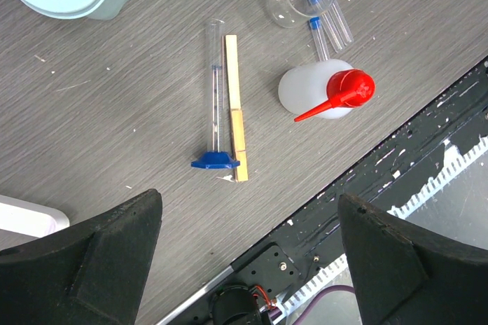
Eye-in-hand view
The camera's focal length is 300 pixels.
jaw tips to the wooden stick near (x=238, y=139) forward along the gripper's pointing direction (centimeters) = 17.3
the wooden stick L/R of the fingertips = left
